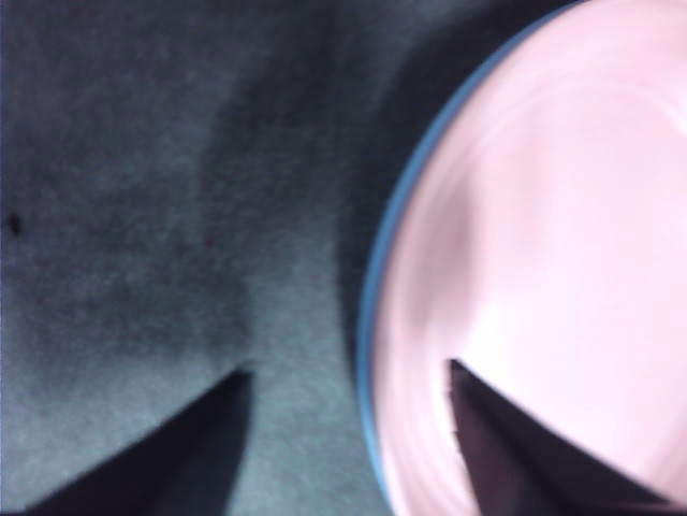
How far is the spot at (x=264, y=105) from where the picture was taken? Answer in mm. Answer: 132 mm.
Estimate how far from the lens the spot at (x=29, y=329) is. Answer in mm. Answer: 118 mm.
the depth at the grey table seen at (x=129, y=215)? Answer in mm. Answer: 123 mm.
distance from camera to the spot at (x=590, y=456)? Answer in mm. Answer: 79 mm.
